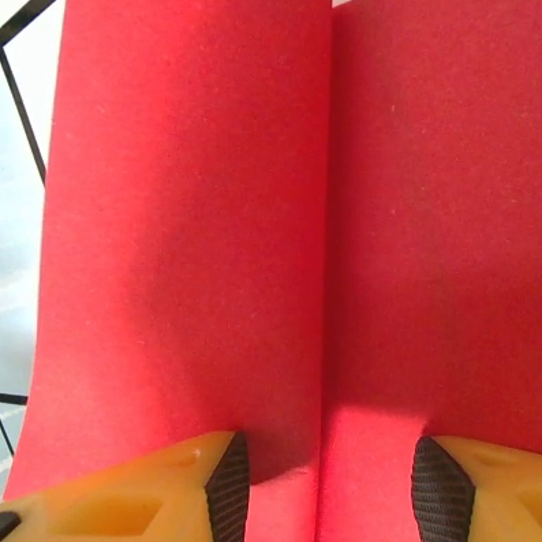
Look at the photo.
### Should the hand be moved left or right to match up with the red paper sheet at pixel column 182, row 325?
Left

